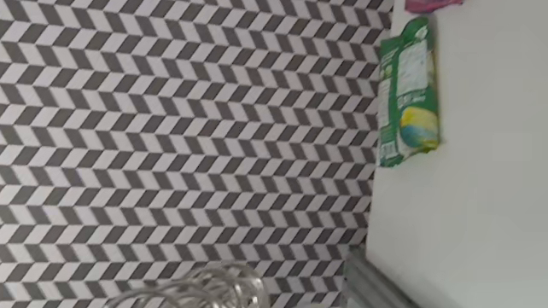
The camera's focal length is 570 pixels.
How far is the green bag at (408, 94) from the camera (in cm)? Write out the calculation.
Actual size ≈ 15.5 cm
Edge pixels: (408, 22), (408, 156)
Size in the image = 156 − 22 = 134 px
Depth = focal length × actual size / size in the image = 570 × 15.5 / 134 = 65.9 cm
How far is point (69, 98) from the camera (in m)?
0.711
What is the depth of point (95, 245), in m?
0.744
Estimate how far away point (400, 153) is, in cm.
69.4
